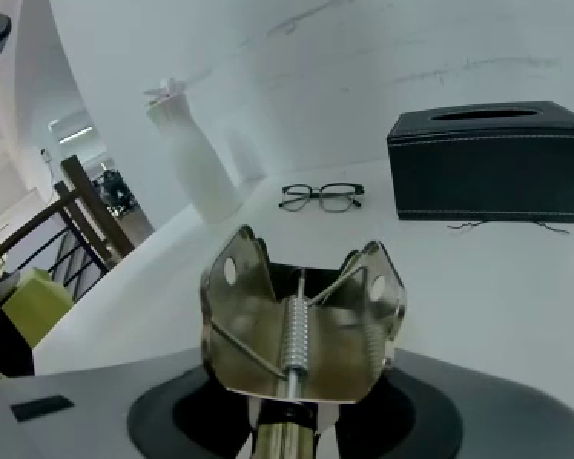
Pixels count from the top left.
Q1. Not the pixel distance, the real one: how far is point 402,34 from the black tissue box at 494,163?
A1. 0.261m.

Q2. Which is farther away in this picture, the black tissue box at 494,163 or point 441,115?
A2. Point 441,115.

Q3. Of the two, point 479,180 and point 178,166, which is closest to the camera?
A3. Point 479,180.

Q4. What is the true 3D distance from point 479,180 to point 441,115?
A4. 0.088m.

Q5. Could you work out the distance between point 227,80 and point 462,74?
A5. 0.444m.

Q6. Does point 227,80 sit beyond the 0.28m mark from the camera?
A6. Yes.

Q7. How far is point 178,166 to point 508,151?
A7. 0.440m.

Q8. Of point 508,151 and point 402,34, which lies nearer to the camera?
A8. Point 508,151.

